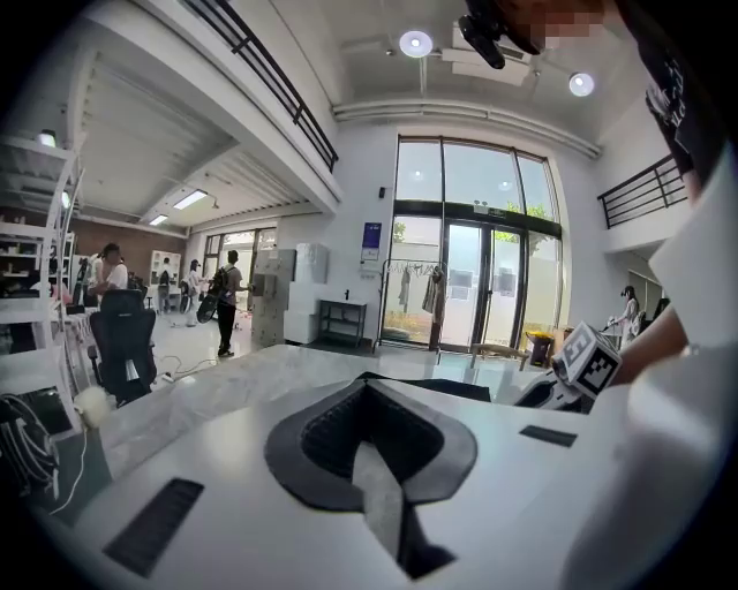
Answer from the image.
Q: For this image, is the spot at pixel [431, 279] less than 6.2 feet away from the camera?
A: No
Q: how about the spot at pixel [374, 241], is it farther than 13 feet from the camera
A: No
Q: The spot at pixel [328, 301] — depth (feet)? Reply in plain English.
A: It's 9.1 feet away.
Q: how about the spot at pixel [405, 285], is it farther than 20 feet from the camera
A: No
